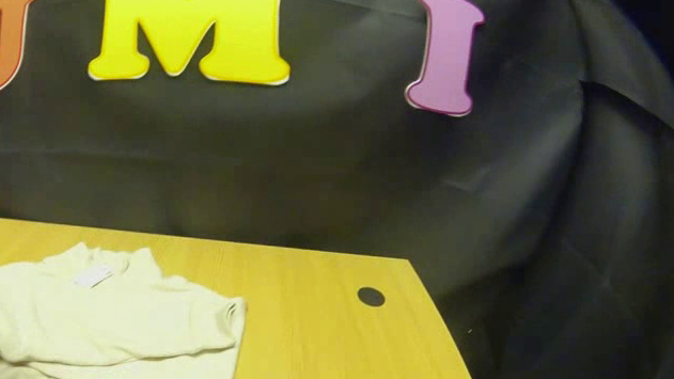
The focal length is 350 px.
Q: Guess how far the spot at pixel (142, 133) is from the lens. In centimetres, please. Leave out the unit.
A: 57.4
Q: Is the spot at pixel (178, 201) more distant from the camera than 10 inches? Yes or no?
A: Yes.
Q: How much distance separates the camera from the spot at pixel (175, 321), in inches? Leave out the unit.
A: 16.6
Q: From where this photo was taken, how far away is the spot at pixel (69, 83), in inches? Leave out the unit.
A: 19.5
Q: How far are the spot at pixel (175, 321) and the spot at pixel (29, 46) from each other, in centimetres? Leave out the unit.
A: 68.2
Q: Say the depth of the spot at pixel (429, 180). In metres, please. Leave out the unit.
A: 0.723
